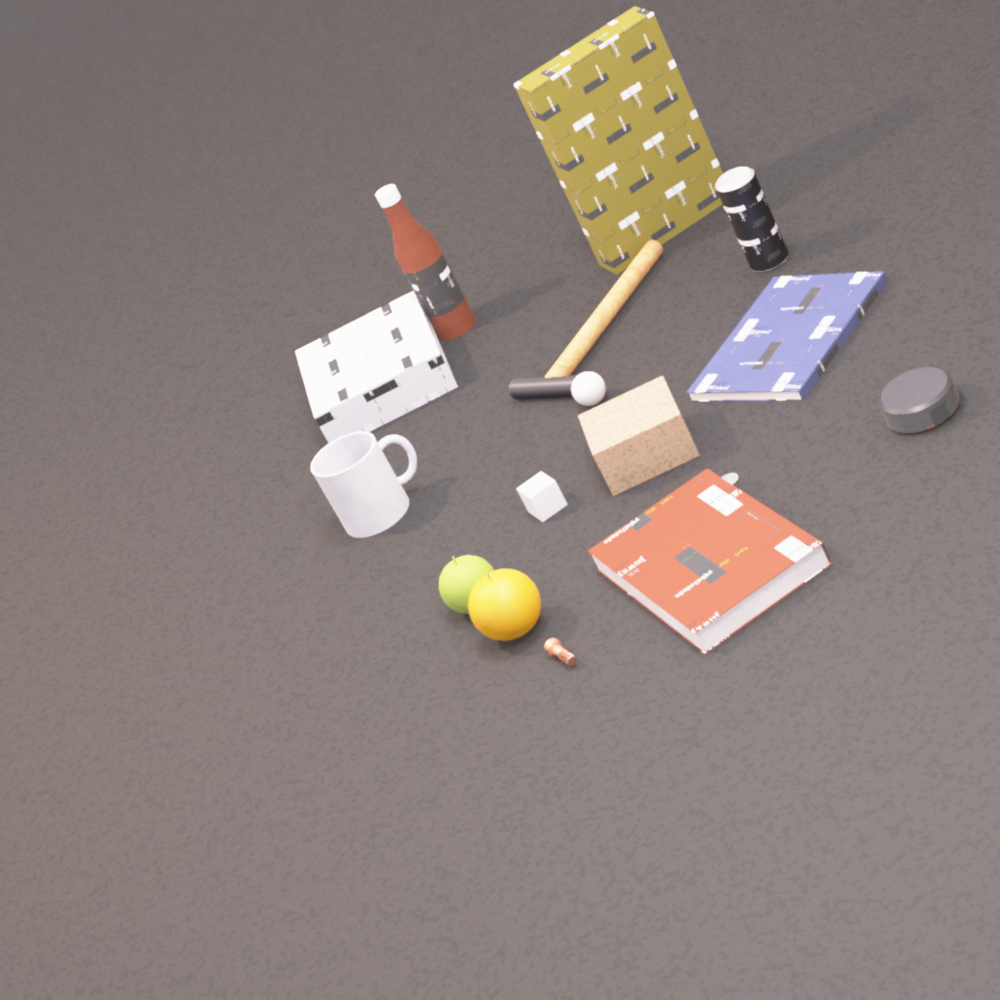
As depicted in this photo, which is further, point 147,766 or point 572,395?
point 572,395

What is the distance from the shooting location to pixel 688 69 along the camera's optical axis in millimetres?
3654

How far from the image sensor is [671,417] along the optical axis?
2.709 metres

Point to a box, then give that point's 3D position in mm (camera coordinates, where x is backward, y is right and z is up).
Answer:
(623, 138), at (-3132, 166, 486)

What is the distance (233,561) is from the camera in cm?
301.6

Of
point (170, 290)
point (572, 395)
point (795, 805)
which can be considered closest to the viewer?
point (795, 805)

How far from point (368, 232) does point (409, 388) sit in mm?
627

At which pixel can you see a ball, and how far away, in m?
[588, 388], 2.913 m

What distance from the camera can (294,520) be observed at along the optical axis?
3.034m

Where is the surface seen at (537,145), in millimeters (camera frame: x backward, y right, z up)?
(-3669, 59, 558)

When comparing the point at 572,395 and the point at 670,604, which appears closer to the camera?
the point at 670,604

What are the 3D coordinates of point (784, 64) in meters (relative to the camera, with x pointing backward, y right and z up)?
(-3.516, 0.429, 0.657)

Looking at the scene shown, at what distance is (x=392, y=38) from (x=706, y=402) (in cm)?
175.8

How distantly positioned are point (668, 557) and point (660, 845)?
42.2 cm

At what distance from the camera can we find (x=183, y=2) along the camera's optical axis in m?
5.125

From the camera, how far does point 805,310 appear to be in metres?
2.874

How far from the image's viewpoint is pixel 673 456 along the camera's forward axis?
273.4 cm

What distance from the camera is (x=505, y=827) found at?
2.340 m

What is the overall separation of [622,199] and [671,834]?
1.187 m
